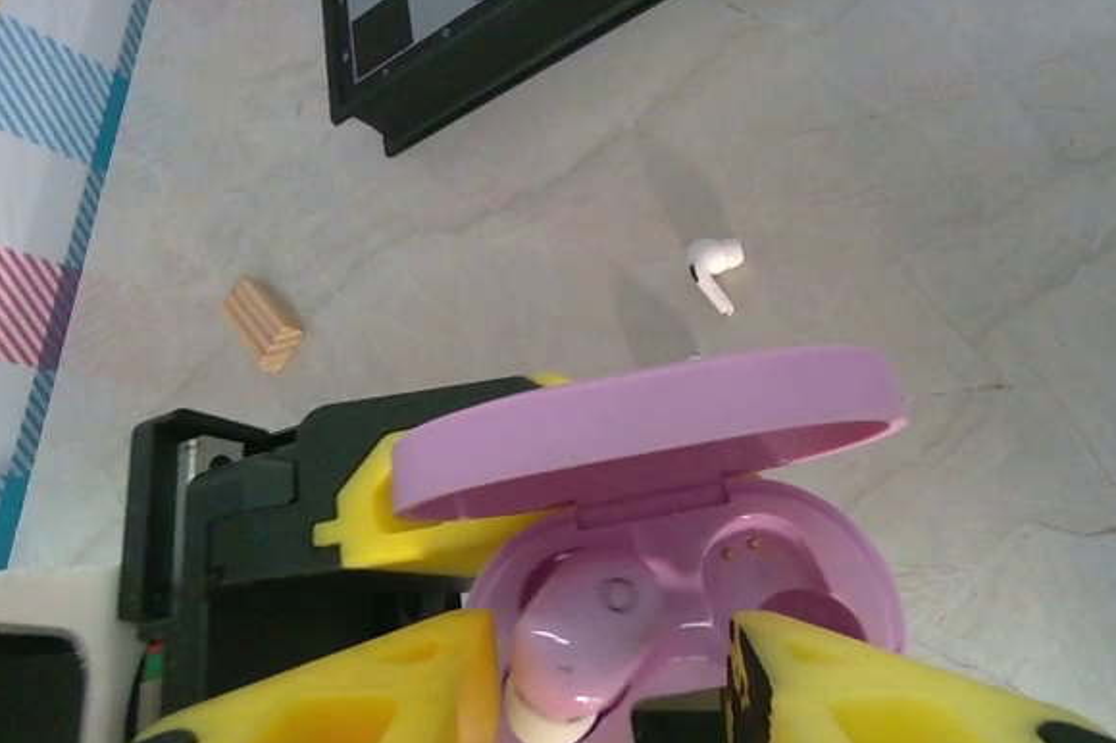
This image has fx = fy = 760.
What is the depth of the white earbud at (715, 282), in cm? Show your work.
True size: about 2.8 cm
Edge pixels: (715, 239), (715, 308)
Size in the image = 308 - 239 = 69 px
Distance from the camera = focal length * true size / size in the image = 760 * 2.8 / 69 = 30.8 cm
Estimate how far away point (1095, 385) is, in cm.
24.1
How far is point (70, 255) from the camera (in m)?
0.627
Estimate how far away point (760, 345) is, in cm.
29.9
